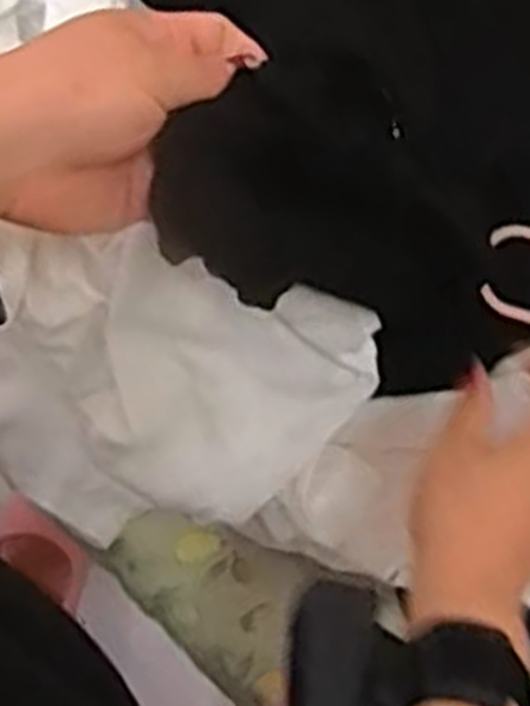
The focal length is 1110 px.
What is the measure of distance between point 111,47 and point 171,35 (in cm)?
3.8

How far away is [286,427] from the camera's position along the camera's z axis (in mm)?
649

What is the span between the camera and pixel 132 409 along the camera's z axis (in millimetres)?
674

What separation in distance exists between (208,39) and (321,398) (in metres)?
0.255

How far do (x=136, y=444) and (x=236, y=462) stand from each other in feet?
0.201

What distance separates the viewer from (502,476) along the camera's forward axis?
18.51 inches

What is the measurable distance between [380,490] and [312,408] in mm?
63

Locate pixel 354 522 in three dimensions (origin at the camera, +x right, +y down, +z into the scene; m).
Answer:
(0.053, 0.098, 0.648)

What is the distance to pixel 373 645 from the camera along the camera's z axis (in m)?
0.434

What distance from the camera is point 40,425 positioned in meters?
0.774

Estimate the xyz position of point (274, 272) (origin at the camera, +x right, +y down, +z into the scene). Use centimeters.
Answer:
(0.5, -3.9, 53.2)

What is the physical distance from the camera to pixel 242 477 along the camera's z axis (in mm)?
658

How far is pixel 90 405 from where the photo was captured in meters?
0.708

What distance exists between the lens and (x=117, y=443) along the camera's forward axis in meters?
0.673

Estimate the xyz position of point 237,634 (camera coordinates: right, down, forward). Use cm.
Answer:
(-1.6, 18.0, 71.9)

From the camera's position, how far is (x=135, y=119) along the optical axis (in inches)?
15.86
